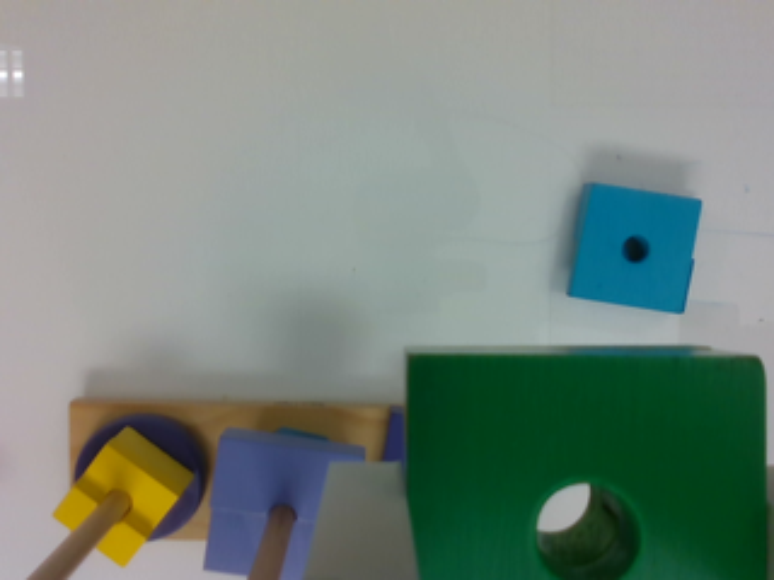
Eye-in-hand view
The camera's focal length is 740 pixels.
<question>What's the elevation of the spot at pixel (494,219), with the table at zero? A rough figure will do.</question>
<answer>0.00 metres</answer>
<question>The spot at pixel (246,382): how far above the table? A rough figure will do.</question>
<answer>0.00 metres</answer>
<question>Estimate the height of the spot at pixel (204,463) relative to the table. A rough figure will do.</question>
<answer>0.03 metres</answer>
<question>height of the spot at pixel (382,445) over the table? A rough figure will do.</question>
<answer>0.02 metres</answer>
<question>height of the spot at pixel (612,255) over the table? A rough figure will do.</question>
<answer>0.02 metres</answer>
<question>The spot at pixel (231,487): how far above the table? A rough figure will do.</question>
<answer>0.09 metres</answer>
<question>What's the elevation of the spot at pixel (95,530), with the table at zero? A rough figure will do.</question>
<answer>0.12 metres</answer>
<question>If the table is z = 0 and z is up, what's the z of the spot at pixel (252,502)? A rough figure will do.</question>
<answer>0.09 metres</answer>
